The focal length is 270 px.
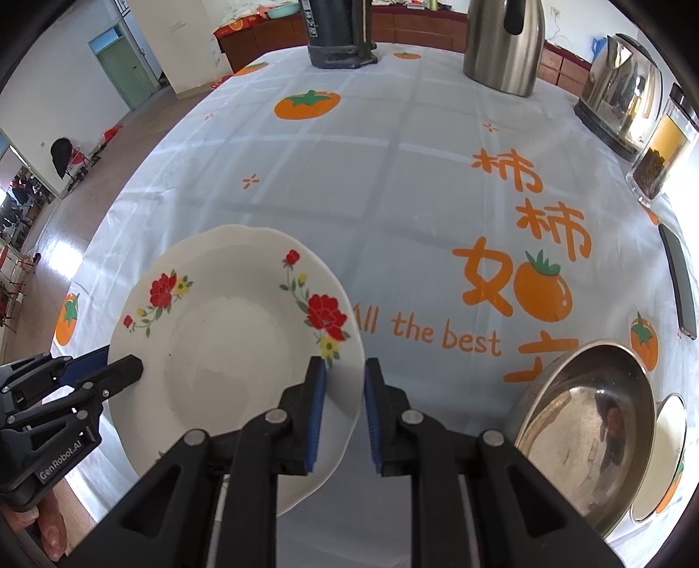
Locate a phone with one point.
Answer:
[679, 279]

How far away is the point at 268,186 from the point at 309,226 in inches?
2.76

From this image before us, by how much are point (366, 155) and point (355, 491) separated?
270 mm

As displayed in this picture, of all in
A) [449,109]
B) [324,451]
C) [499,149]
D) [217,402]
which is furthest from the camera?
[449,109]

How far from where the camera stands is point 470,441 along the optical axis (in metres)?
0.070

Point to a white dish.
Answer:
(668, 455)

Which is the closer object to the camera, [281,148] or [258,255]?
[258,255]

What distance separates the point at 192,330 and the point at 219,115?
1.201 ft

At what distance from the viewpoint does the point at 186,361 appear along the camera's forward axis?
0.517ft

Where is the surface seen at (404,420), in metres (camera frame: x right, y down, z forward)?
(0.020, 0.038, 0.076)

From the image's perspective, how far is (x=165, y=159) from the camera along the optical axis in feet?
0.983

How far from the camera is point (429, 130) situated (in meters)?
0.235

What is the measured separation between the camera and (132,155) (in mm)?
2086

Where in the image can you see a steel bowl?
(589, 428)

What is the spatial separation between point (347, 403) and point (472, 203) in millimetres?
181

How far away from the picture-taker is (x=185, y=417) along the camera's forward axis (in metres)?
0.145

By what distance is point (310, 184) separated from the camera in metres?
0.221

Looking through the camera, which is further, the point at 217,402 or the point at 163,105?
the point at 163,105

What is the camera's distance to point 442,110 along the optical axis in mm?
249

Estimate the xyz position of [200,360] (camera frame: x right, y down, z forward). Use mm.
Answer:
(-94, 41, 157)
